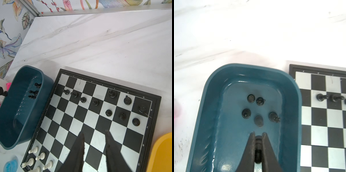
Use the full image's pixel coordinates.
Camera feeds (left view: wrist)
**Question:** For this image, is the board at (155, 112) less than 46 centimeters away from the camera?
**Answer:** Yes

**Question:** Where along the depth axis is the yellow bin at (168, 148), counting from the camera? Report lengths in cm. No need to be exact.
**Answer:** 19

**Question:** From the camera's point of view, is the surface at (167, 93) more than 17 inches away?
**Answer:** No

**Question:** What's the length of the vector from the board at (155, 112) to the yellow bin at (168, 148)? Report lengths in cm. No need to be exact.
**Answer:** 7

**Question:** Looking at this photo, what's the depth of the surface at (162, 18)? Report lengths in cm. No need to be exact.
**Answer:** 26

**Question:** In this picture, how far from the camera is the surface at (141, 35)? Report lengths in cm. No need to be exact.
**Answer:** 27

